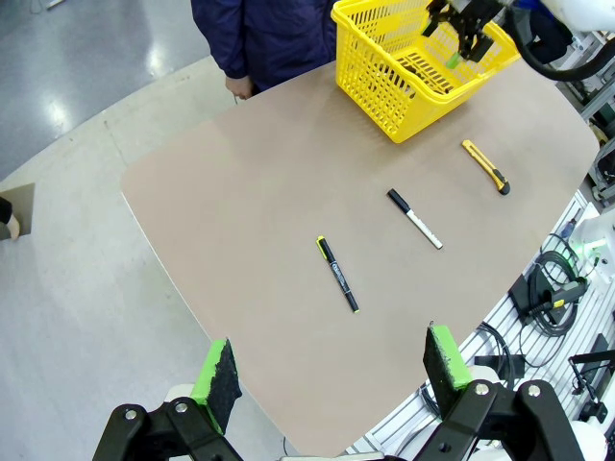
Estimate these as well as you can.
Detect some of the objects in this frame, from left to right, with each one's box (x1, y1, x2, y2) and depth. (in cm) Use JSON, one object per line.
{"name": "yellow plastic basket", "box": [332, 0, 518, 143], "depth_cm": 51.7}
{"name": "white marker with black cap", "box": [387, 188, 443, 250], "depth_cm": 60.1}
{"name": "yellow utility knife", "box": [462, 140, 510, 195], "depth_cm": 64.6}

